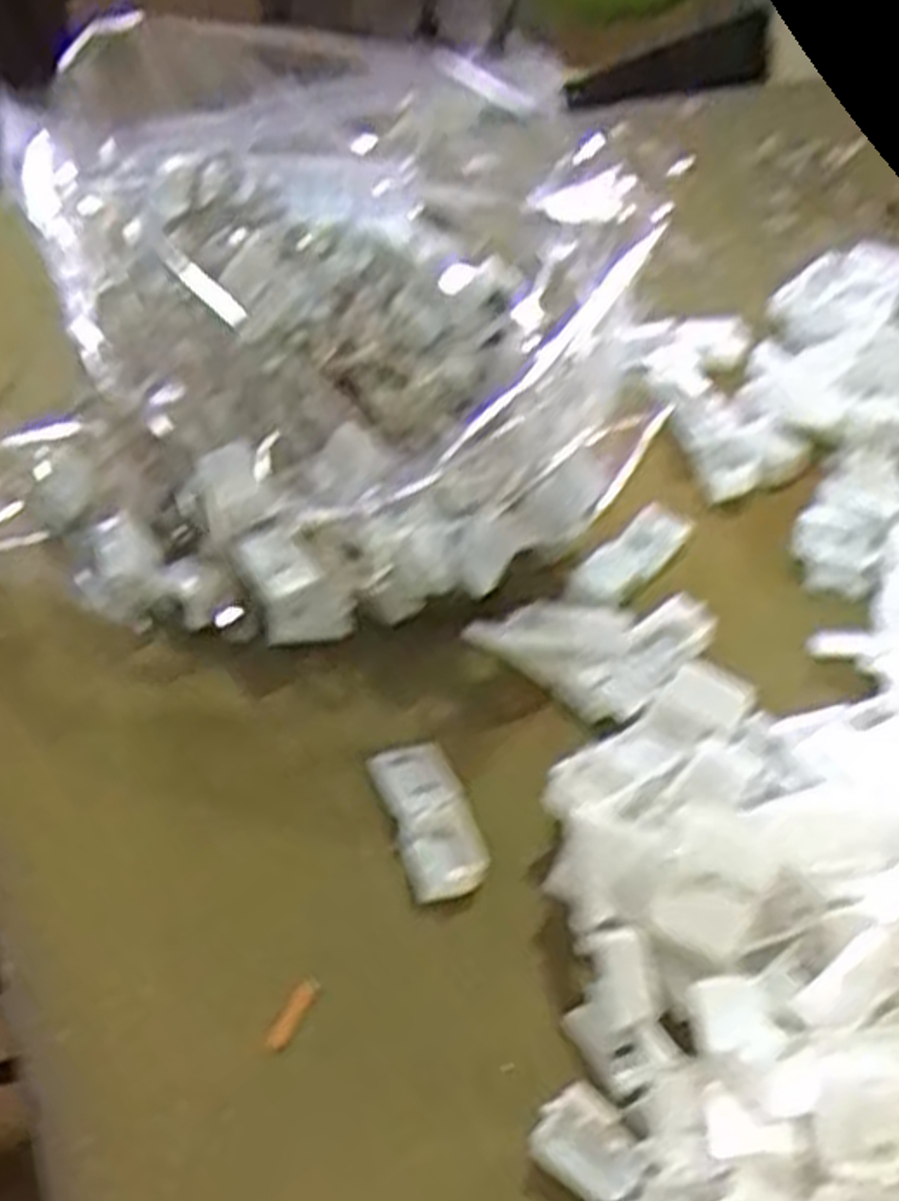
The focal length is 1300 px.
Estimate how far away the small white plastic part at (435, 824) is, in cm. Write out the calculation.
Endpoints: (405, 746), (459, 900)
Physical span ≈ 4.9 cm
Span in the image = √((459 − 405)² + (900 − 746)²) = 163 px
Depth = focal length × physical span ÷ span in the image = 1300 × 4.9 ÷ 163 = 39.1 cm
